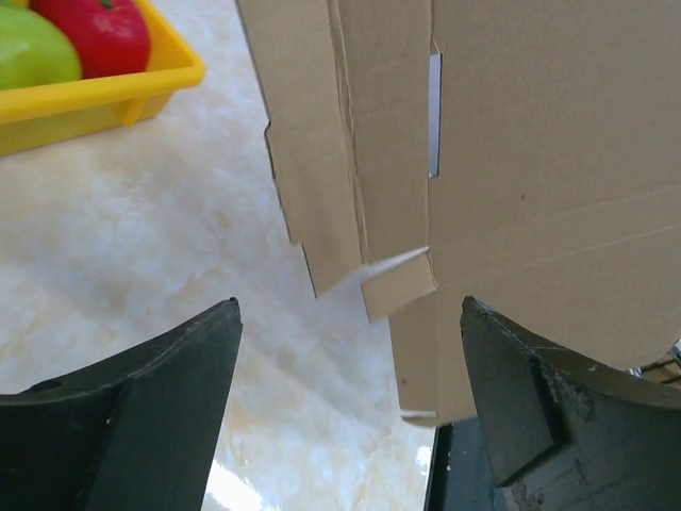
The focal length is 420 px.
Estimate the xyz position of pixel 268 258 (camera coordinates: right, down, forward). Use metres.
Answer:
(-0.067, 0.002, 0.364)

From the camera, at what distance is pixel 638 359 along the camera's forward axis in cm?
28.3

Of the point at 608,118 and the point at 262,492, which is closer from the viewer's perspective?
the point at 608,118

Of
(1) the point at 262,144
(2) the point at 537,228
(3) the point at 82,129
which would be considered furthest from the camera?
(1) the point at 262,144

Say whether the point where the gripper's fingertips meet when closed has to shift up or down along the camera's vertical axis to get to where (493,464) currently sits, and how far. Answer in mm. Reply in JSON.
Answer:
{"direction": "down", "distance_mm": 39}

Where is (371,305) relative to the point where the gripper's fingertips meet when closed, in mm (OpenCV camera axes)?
(12, 5, 53)

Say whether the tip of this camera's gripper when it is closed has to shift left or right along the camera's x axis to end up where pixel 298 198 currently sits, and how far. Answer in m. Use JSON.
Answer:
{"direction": "left", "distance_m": 0.019}

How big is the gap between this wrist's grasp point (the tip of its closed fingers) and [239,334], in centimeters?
4.0

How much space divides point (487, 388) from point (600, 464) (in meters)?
0.05

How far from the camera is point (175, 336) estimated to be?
107 mm

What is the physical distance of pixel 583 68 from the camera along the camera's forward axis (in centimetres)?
16.6

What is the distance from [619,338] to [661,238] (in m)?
0.08

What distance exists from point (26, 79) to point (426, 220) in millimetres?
234

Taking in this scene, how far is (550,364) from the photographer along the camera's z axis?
0.09 metres

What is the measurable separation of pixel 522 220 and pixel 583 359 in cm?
12.1

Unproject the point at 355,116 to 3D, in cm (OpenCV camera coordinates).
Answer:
(0.4, -5.1, 15.1)

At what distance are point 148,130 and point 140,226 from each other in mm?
99

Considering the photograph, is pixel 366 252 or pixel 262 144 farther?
pixel 262 144

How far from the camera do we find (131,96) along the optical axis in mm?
275

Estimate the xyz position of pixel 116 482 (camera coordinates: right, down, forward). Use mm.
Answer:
(-41, 40, 73)

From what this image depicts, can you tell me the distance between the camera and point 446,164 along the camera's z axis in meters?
0.17

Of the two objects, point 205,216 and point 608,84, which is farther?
point 205,216

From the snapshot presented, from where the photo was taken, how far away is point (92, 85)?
0.25m

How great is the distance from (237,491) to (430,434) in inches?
7.91

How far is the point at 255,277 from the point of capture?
343 mm

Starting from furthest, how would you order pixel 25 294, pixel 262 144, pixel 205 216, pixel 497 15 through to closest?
pixel 262 144 → pixel 205 216 → pixel 25 294 → pixel 497 15

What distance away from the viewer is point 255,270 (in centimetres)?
34.6
